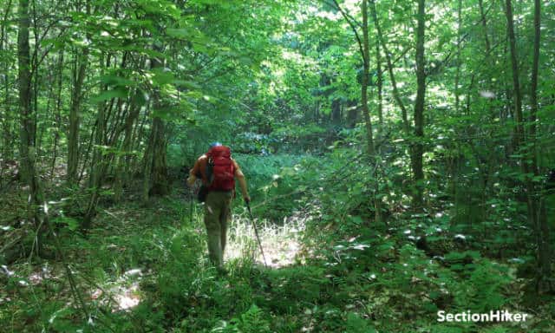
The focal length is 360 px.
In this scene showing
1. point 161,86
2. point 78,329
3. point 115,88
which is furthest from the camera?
point 78,329

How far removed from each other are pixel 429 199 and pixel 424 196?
11cm

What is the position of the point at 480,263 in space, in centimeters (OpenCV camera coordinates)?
(208, 99, 368)

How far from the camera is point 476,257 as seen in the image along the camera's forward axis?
3.42 metres

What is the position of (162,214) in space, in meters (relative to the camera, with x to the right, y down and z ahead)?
(-2.44, 1.02, 7.64)

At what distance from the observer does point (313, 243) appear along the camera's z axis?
5488mm

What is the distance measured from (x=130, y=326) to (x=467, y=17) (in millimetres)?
6300

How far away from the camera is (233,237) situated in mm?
5996

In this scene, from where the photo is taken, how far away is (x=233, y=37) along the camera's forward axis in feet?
23.9

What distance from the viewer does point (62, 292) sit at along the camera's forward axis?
4.10 m

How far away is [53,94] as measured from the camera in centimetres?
609

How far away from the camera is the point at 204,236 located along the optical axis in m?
5.76

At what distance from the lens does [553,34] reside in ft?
14.6

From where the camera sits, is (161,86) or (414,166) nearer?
(161,86)

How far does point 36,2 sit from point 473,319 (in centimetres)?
662

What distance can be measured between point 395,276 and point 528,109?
126 inches

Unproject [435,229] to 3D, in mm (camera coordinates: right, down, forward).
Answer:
(1691, 672, 3844)

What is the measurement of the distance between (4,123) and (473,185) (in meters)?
6.25

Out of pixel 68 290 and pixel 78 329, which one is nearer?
pixel 78 329

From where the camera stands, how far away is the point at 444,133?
13.8ft

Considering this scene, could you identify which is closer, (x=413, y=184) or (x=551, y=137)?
(x=551, y=137)

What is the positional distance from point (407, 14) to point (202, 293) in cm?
451

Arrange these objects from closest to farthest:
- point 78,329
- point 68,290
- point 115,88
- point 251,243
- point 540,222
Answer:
point 115,88, point 78,329, point 540,222, point 68,290, point 251,243
